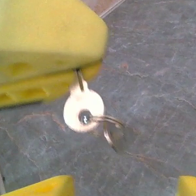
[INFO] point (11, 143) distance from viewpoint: 47.3cm
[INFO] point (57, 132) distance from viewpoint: 43.3cm
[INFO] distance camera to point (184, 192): 8.6cm
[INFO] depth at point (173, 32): 44.0cm
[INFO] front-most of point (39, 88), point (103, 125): point (39, 88)
